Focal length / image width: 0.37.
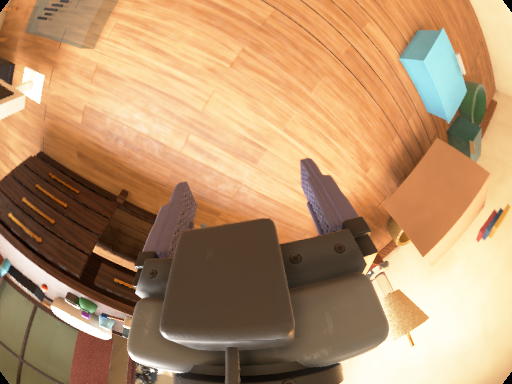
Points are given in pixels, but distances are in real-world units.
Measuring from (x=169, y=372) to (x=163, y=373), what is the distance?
5.0 centimetres

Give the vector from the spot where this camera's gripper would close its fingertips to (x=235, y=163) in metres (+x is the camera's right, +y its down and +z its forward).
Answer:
(-0.115, -0.165, 0.969)

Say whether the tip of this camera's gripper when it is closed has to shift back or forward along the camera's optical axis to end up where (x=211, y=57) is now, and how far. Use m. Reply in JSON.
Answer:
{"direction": "forward", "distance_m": 0.605}

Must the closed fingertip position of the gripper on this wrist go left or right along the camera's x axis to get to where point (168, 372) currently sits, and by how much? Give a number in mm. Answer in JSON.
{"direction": "left", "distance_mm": 641}

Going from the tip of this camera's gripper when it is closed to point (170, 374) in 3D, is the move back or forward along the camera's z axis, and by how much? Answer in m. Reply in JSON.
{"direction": "forward", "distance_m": 0.667}

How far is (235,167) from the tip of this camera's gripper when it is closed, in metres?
1.002

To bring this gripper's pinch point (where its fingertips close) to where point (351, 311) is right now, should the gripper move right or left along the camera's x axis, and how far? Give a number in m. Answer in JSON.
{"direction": "right", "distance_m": 0.039}

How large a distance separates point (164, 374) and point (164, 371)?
0.086 feet

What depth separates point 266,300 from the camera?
3.5 centimetres

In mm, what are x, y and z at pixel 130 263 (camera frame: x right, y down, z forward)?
(-1352, 770, 1616)

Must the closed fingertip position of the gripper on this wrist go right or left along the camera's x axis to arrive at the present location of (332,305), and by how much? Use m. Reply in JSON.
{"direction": "right", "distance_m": 0.033}

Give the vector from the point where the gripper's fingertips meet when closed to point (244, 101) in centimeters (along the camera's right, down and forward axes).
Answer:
(-5.2, -47.4, 76.4)

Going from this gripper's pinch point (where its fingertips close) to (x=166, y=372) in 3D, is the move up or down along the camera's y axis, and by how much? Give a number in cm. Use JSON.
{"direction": "down", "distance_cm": 134.0}

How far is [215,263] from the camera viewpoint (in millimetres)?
45

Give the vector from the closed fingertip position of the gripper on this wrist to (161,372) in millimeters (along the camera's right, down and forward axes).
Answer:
(-688, 1339, 643)

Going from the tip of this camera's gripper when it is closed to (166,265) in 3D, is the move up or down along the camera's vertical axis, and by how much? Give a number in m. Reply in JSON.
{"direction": "down", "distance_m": 0.039}

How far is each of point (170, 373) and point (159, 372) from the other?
85mm

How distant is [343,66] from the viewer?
2.728 ft

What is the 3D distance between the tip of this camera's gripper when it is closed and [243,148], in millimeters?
954

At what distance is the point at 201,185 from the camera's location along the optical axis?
118.7 cm
